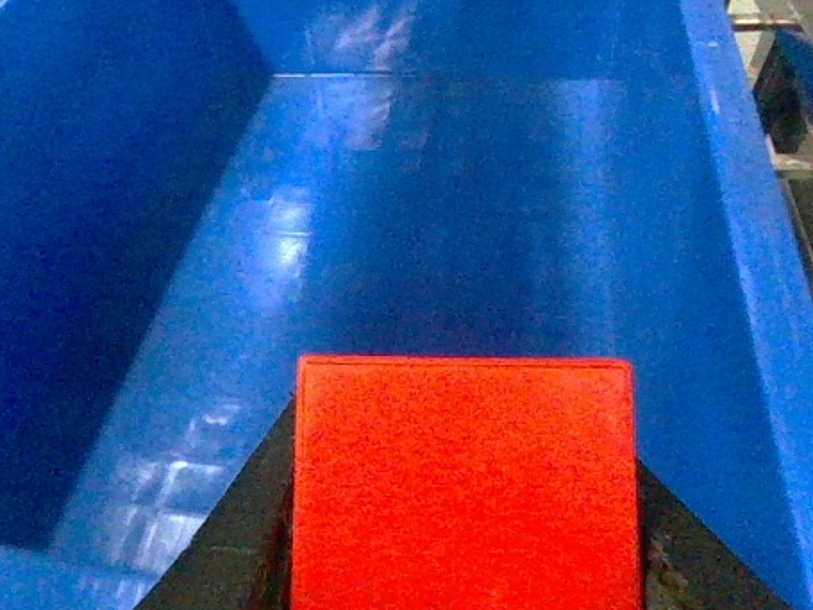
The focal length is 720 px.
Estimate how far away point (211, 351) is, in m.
0.412
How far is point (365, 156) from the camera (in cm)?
52.3
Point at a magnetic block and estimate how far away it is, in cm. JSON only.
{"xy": [463, 517], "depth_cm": 7.1}
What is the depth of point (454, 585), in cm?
7.0
